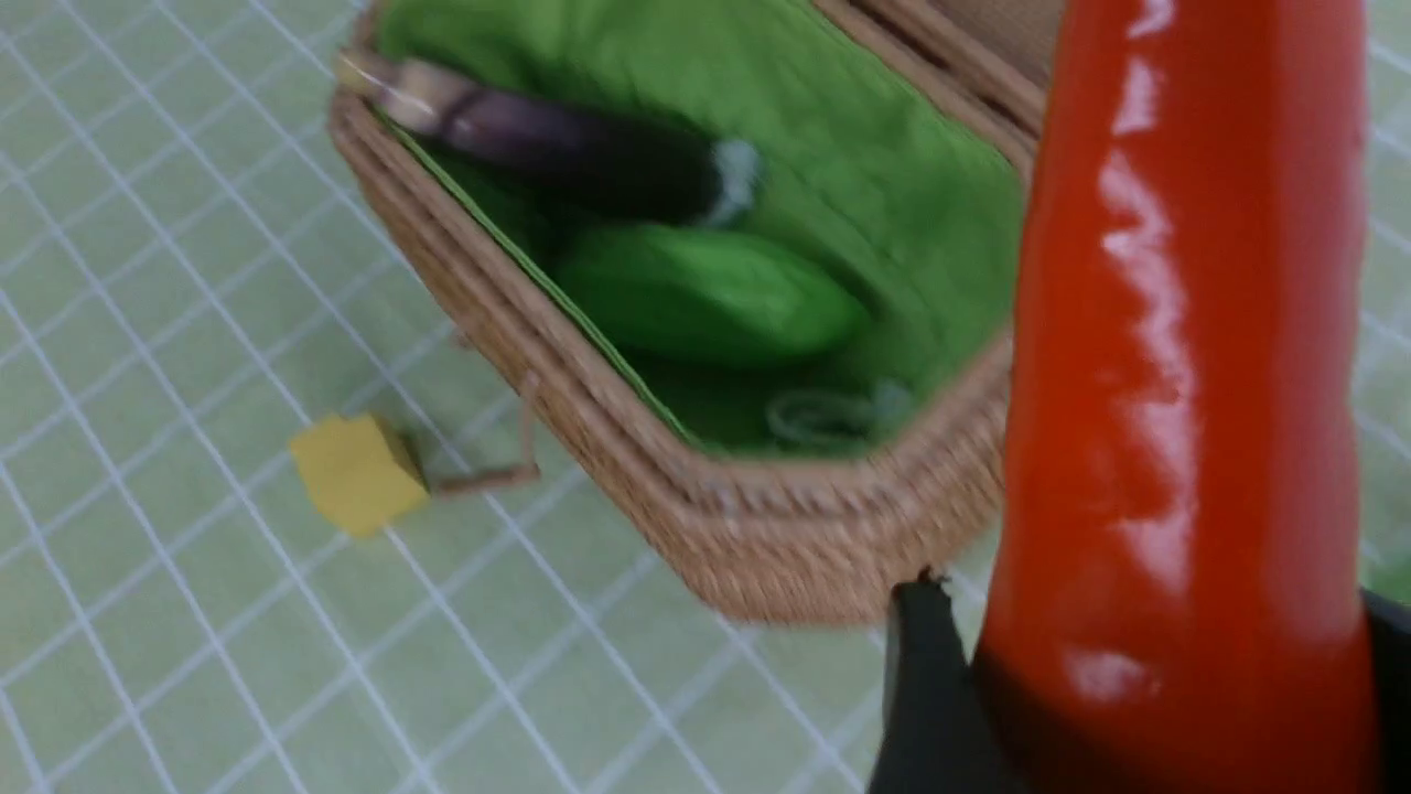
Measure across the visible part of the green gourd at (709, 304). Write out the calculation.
Real size ≈ 5.5 cm
Endpoints: (702, 366), (719, 232)
Size in the image = √((719 − 702)² + (366 − 232)²) = 135 px
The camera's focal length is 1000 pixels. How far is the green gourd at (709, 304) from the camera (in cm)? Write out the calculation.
Depth = focal length × real size ÷ size in the image = 1000 × 5.5 ÷ 135 = 40.7 cm
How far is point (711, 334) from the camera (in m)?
0.40
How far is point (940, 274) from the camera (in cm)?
38.5
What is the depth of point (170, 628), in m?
0.42
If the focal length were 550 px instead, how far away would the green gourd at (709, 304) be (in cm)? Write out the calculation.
Depth = focal length × real size ÷ size in the image = 550 × 5.5 ÷ 135 = 22.4 cm
